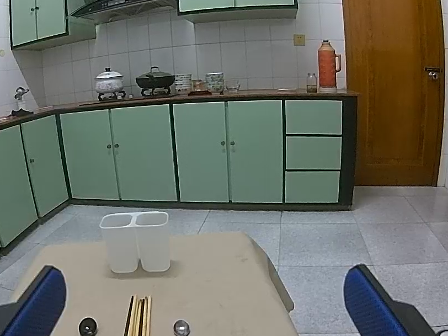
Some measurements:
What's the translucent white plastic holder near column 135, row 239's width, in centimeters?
14.1 cm

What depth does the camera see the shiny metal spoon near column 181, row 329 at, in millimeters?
559 mm

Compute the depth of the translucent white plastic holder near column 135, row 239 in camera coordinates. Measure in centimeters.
72.7 cm

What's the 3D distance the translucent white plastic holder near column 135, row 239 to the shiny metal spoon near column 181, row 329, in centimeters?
24.1 cm

